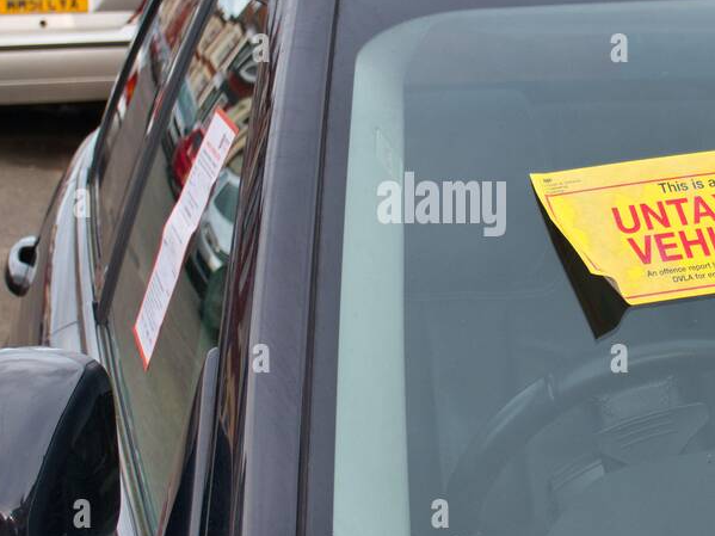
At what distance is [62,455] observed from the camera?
1.58m

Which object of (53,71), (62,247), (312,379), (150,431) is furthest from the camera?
(53,71)

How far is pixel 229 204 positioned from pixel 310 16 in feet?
0.76

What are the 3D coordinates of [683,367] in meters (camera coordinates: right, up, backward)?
(0.35, -0.11, -1.79)

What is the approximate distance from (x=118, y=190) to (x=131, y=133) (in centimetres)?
18

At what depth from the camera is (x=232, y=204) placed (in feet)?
5.89

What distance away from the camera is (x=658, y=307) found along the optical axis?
5.67 feet

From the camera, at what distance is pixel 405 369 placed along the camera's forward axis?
1625mm

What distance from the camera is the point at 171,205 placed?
88.5 inches

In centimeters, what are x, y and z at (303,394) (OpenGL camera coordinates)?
(-5, -11, -149)

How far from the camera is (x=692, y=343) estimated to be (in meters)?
1.79

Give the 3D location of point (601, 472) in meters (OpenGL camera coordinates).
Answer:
(0.25, -0.21, -1.72)

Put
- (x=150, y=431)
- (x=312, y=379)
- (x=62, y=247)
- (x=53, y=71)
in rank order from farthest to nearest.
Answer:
(x=53, y=71), (x=62, y=247), (x=150, y=431), (x=312, y=379)

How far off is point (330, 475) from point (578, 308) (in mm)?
377

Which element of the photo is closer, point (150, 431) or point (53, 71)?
point (150, 431)

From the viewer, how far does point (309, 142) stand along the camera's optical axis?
5.33 feet

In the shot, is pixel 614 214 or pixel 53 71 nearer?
pixel 614 214

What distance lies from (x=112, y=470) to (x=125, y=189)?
47.9 inches

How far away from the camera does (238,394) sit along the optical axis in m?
1.51

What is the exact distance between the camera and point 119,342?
231cm

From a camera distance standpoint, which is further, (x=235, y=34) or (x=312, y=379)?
(x=235, y=34)

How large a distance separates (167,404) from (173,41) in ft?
3.63

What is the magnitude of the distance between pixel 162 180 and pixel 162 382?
565 millimetres
